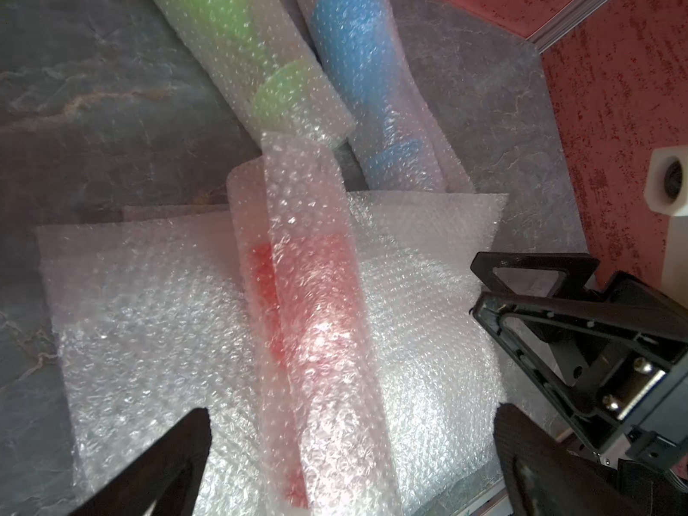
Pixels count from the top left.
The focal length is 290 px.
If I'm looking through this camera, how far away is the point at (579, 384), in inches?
The camera is 5.6 inches from the point at (579, 384).
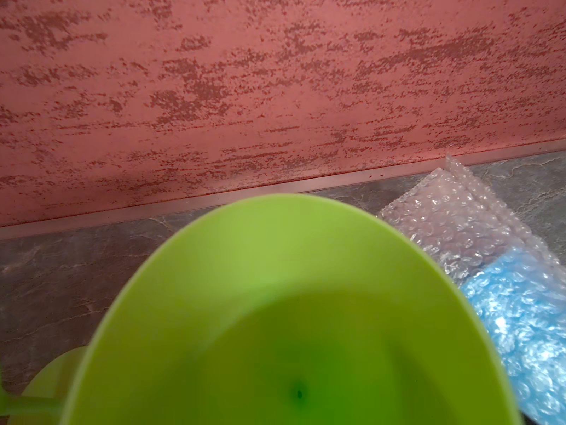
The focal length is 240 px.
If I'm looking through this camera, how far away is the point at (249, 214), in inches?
The camera is 3.0 inches from the point at (249, 214).
